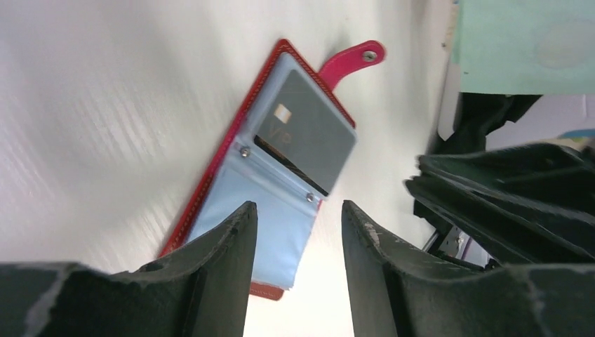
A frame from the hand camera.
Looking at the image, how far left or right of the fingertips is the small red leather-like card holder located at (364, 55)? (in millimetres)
Close to 47mm right.
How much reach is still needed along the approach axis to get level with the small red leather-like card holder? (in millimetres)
119mm.
